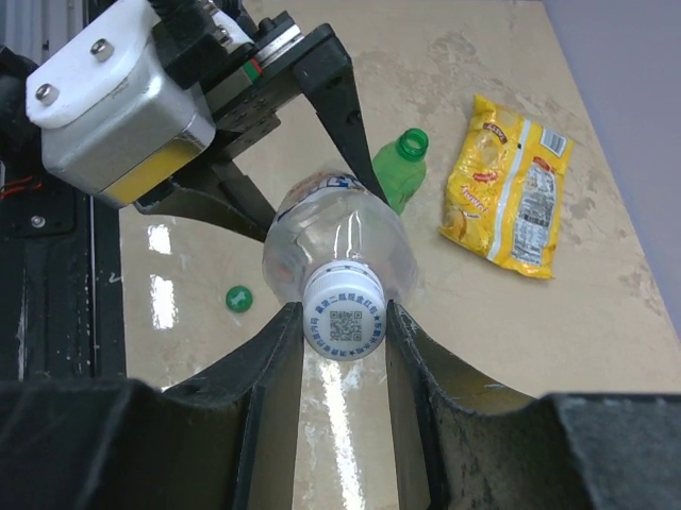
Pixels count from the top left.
Is the surface at column 659, row 23 nearer the camera than the surface at column 571, row 69, or is it the reverse? Tell me briefly.
Answer: The surface at column 659, row 23, it seems.
Find the distance between the surface at column 424, row 339 and the camera. Tell me briefly.
Answer: Estimated at 4.2 in.
Is it more than 50 in from the camera to the surface at column 83, row 201?
Answer: No.
Guess how far the surface at column 554, row 210 is from the lens. Answer in a sentence.
Answer: I'd say 22.7 in.
i need the depth for the surface at column 457, row 350
Tell me briefly.
Answer: Roughly 20.2 in from the viewpoint.
I'd like the distance from the camera to the surface at column 540, row 266. Answer in a sentence.
Answer: That's 21.8 in.
